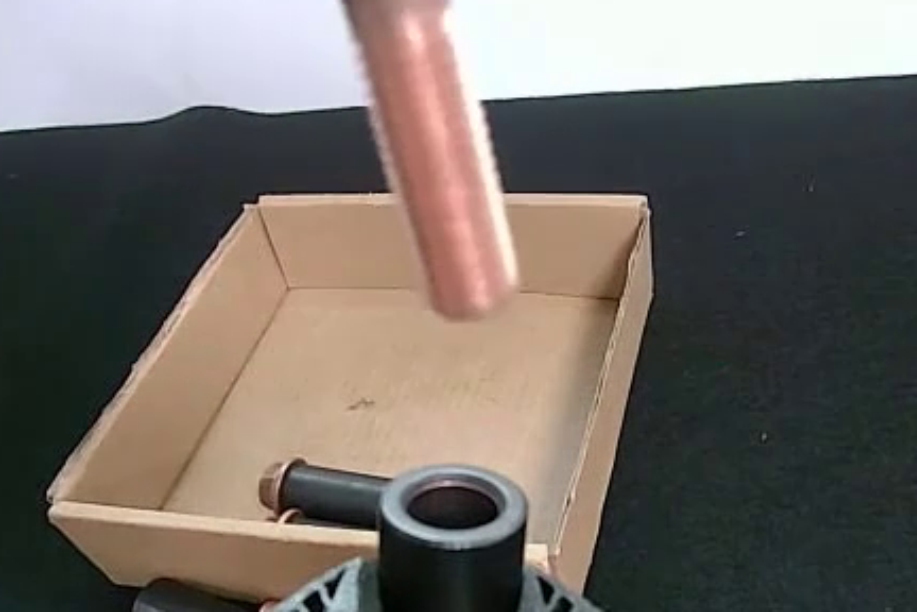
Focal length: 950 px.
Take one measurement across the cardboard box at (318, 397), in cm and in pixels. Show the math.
Real span: about 16.9 cm
Opposite edges: (115, 397), (625, 397)
Apparent span = 625 - 115 = 510 px
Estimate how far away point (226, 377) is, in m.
0.367
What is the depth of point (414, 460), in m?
0.329
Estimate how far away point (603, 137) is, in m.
0.465
